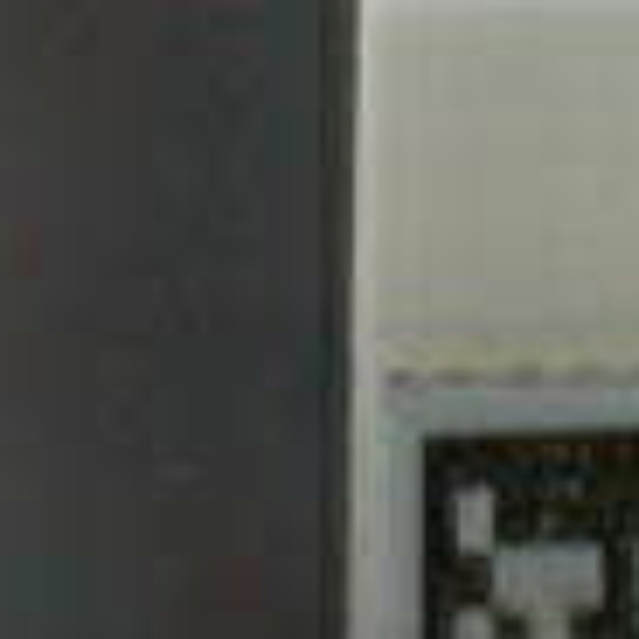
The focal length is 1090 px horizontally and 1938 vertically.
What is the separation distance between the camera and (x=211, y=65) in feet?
0.768

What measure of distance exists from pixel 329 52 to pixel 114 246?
6.3cm

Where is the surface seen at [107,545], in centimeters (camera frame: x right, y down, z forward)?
(-6.0, 3.7, 33.3)

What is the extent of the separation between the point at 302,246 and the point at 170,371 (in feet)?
0.151

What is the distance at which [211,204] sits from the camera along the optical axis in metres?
0.256

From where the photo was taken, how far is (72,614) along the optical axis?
0.354 meters

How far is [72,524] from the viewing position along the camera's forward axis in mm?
327

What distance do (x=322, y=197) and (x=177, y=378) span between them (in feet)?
0.188

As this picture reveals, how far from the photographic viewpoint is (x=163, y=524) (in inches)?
12.81

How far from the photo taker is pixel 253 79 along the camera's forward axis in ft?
0.772

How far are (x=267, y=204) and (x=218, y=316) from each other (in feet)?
0.095

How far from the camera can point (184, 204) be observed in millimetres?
256

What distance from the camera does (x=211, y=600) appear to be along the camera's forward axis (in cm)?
34.8

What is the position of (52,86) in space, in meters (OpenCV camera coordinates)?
(-0.055, -0.027, 0.240)

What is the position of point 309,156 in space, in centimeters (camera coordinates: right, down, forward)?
(-0.2, -2.0, 24.6)

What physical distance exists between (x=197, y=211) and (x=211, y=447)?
5.8 centimetres

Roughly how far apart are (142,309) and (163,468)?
4.3cm

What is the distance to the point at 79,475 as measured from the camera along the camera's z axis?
0.315m
